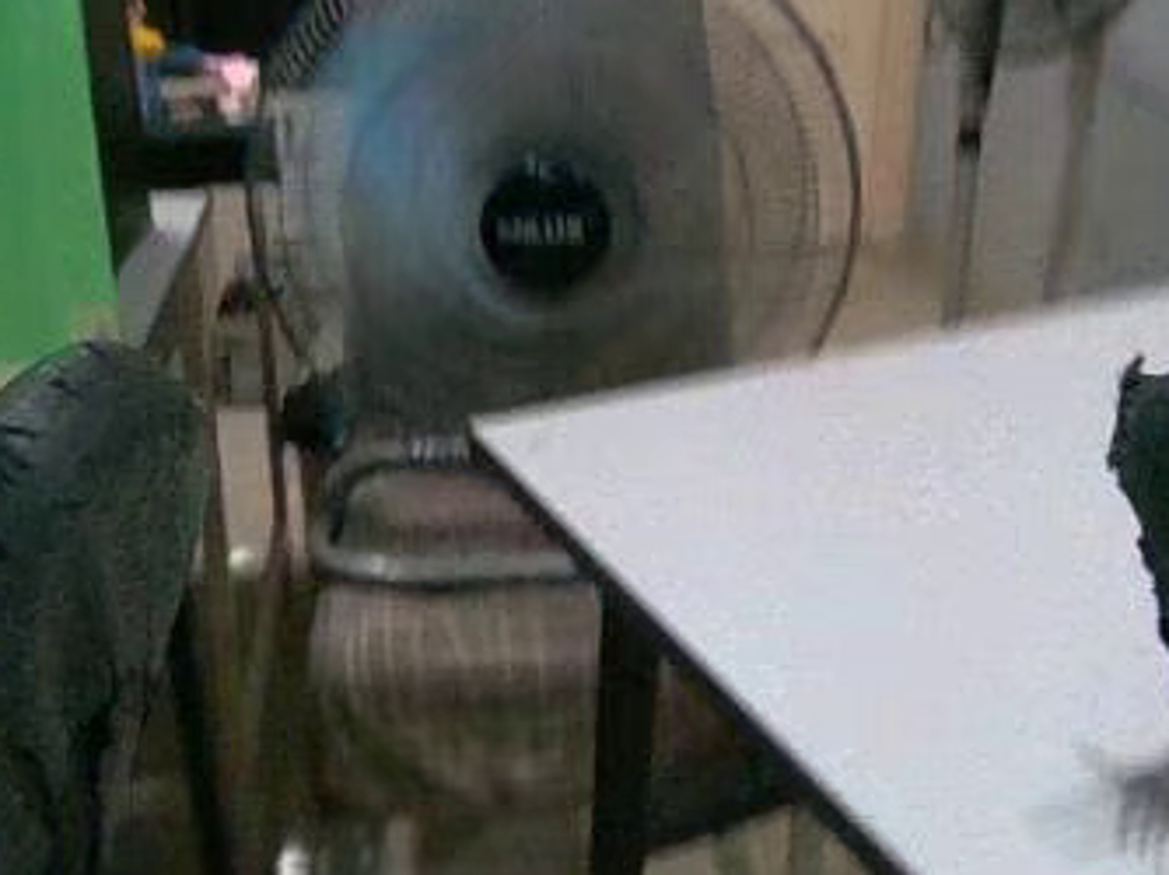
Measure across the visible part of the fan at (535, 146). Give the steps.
Actual span: about 42.8 cm
Endpoints: (254, 209), (831, 80)
Span in pixels = sqrt((831 - 254)^2 + (209 - 80)^2) = 591 px
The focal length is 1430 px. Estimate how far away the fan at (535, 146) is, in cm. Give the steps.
Depth = focal length * actual span / span in pixels = 1430 * 42.8 / 591 = 103.6 cm
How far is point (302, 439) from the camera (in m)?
1.134
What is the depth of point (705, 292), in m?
1.003
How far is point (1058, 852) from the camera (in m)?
0.397
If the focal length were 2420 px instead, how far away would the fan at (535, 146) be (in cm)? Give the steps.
Depth = focal length * actual span / span in pixels = 2420 * 42.8 / 591 = 175.3 cm
